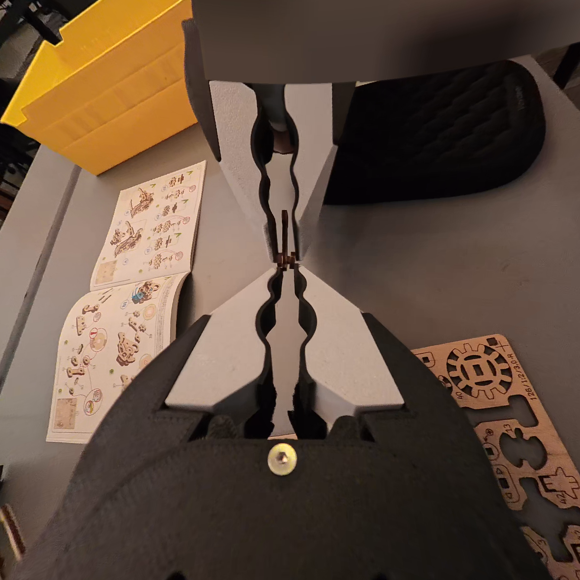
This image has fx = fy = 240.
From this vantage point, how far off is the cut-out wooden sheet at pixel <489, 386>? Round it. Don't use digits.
five inches
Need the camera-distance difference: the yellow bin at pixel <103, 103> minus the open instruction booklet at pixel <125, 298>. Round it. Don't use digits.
two inches
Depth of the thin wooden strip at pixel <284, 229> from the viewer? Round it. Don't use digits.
six inches
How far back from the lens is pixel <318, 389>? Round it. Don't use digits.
three inches
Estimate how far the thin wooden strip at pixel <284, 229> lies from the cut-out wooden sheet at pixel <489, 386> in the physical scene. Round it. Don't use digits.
six inches
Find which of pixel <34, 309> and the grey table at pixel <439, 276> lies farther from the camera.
pixel <34, 309>
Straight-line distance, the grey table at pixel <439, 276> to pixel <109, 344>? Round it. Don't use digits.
eleven inches
